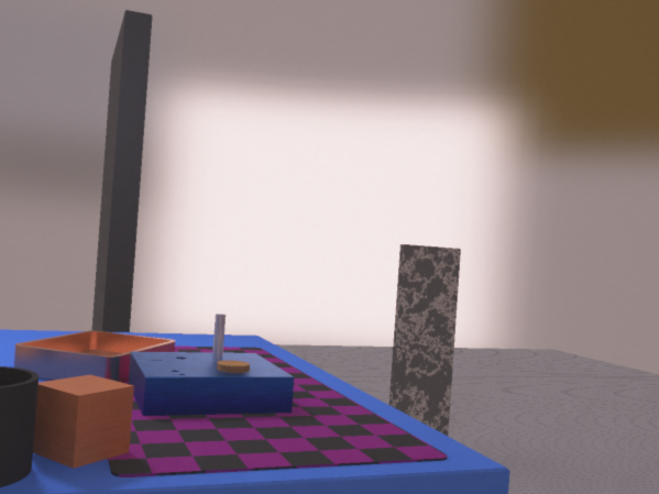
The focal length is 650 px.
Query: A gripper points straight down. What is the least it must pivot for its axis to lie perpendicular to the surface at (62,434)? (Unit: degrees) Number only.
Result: 90
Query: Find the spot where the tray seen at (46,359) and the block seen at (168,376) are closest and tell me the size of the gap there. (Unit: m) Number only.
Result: 0.006
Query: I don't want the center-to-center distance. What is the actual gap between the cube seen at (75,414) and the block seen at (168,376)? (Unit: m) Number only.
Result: 0.083
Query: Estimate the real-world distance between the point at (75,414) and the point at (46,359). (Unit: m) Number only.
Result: 0.308
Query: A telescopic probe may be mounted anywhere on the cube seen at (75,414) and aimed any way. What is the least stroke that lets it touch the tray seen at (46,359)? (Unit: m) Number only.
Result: 0.194
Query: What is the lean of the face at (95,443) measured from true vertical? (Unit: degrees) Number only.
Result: 0
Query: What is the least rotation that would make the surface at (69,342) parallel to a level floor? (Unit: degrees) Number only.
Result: 90
